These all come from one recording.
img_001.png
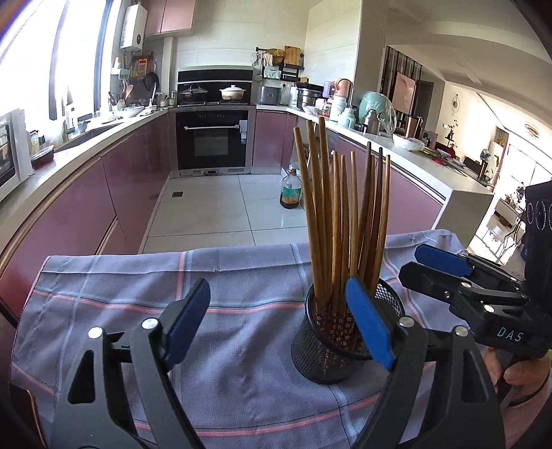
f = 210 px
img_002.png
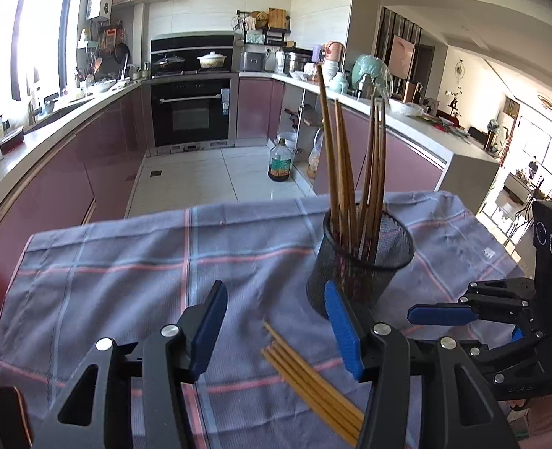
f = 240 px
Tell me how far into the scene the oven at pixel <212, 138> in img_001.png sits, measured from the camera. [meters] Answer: 2.03 meters
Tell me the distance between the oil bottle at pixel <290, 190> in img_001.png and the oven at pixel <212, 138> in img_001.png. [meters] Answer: 1.03 meters
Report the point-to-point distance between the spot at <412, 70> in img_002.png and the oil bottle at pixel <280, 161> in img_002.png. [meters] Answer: 3.29 meters
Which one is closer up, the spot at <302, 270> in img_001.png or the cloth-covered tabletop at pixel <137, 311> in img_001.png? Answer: The cloth-covered tabletop at pixel <137, 311> in img_001.png
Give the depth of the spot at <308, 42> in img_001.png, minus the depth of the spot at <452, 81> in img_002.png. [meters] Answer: -1.02 meters
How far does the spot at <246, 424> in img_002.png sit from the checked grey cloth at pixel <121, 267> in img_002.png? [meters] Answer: 0.22 meters
